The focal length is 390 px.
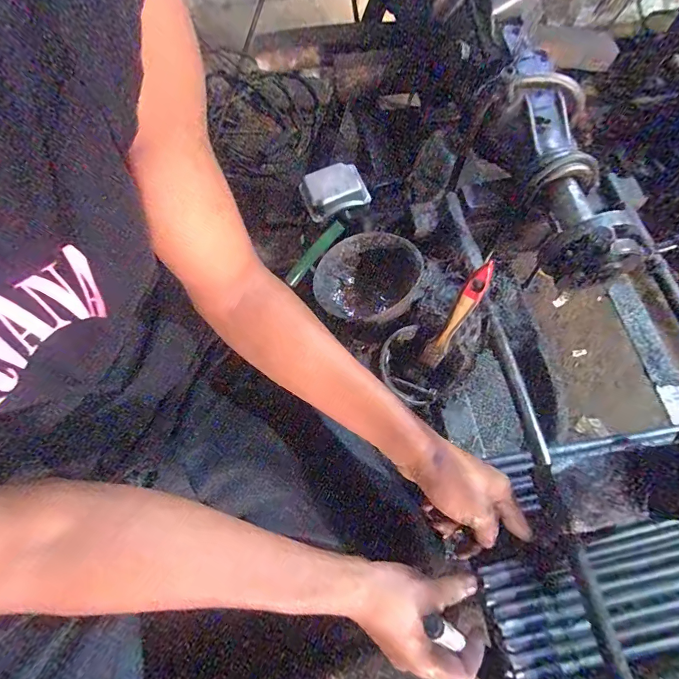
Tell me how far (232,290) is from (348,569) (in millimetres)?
260

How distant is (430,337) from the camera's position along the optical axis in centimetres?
43.4

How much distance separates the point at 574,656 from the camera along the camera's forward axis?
338mm

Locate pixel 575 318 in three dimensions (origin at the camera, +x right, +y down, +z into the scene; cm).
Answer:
(71.6, -6.3, 119.5)

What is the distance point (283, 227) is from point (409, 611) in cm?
47.9

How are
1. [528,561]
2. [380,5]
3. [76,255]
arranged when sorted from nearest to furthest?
[76,255] < [528,561] < [380,5]

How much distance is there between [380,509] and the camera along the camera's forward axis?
0.43 m

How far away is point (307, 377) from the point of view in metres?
0.38

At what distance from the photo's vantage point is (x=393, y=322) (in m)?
0.46

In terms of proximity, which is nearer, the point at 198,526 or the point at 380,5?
the point at 198,526

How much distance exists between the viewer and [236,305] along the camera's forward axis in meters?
0.36

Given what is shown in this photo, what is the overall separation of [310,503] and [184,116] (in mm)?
374

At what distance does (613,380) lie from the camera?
113.1 centimetres

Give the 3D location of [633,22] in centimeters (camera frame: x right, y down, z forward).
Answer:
(125.8, -135.7, 168.7)

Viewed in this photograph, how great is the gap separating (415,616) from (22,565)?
28.4 centimetres

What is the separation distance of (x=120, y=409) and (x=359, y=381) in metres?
0.22

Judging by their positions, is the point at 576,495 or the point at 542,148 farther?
the point at 542,148

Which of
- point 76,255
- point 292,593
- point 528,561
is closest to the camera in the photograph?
point 76,255

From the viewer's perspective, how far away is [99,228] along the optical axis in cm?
24.6

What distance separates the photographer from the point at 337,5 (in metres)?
1.38

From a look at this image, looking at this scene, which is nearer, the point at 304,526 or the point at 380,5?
the point at 304,526

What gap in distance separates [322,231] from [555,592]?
48.3cm

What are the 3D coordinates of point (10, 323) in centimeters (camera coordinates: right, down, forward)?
(-20.6, -1.0, 24.7)
